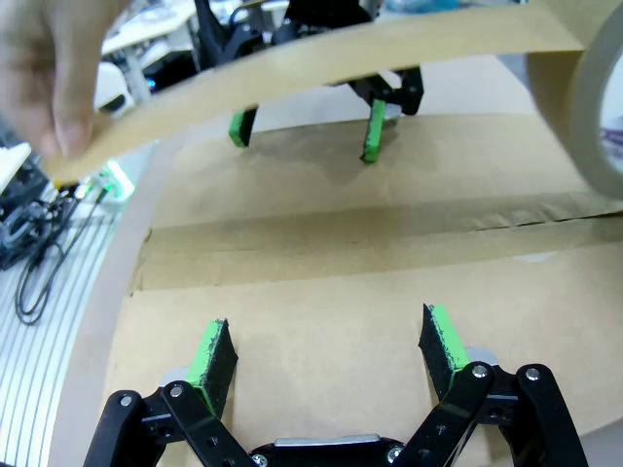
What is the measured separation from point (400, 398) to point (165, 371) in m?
0.105

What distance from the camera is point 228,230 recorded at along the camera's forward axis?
20.6 centimetres

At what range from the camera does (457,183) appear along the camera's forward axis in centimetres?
20.7

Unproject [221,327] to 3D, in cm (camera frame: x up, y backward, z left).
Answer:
(-3.4, -13.5, 3.6)

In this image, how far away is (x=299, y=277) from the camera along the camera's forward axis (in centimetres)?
17.6

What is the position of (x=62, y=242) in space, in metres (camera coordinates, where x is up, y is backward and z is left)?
(-0.002, -0.576, 0.488)

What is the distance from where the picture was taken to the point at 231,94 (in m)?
0.126

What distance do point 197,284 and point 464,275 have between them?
0.453ft

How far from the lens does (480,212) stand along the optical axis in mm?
189

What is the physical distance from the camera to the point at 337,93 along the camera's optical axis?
20.09 inches

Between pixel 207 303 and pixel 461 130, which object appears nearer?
pixel 207 303

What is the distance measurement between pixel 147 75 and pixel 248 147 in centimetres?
181.2

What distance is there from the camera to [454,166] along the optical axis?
0.217 m

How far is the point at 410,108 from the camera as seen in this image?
0.234m

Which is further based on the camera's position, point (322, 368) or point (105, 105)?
point (105, 105)

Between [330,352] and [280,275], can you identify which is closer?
[330,352]

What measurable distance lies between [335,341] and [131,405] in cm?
8.9
